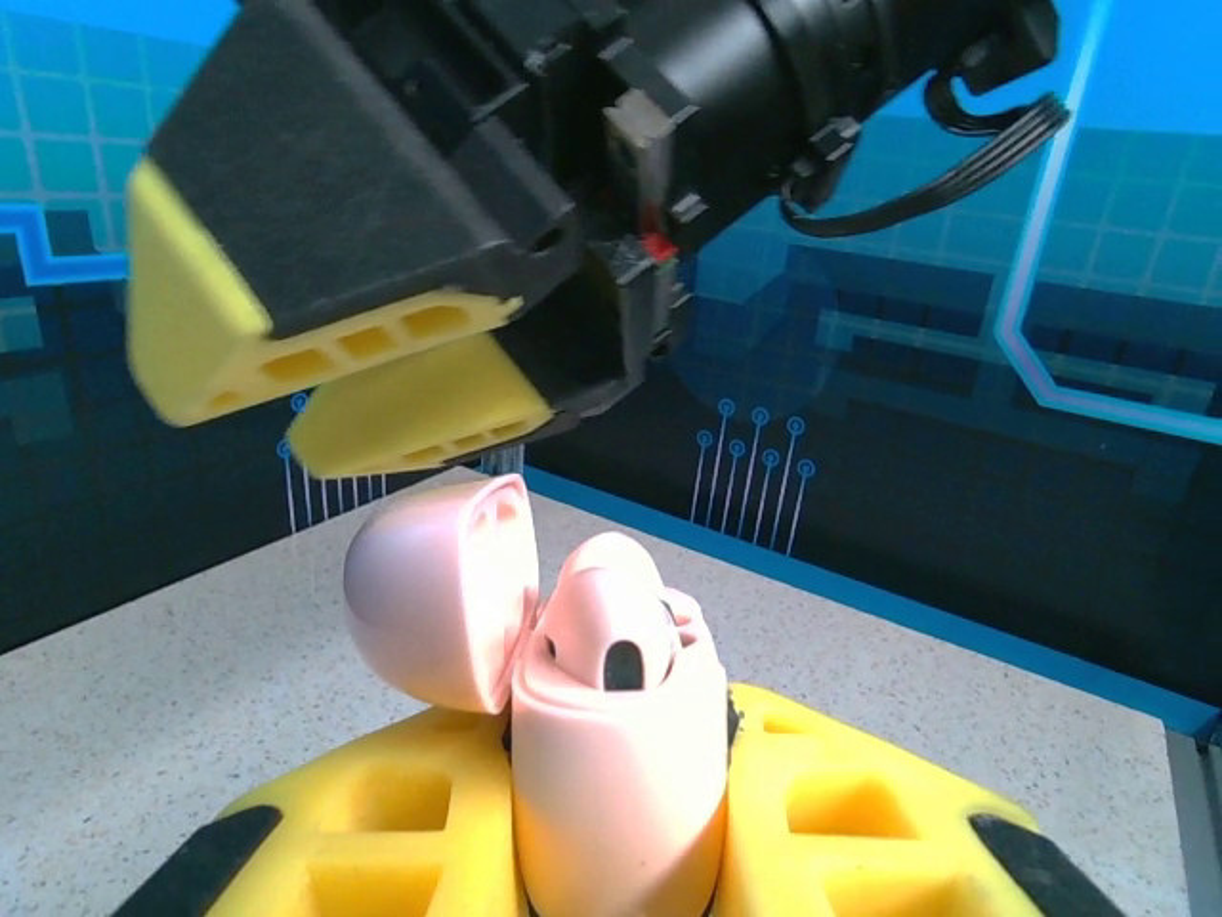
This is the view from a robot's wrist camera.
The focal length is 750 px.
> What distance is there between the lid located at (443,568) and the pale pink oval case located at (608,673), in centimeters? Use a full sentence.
The actual distance between the lid located at (443,568) and the pale pink oval case located at (608,673) is close to 1.9 centimeters.
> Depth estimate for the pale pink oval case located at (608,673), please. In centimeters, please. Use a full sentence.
The depth of the pale pink oval case located at (608,673) is 6.9 centimeters.
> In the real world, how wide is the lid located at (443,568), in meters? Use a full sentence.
The breadth of the lid located at (443,568) is about 0.020 meters.
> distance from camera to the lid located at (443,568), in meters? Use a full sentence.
The camera is separated from the lid located at (443,568) by 0.074 meters.
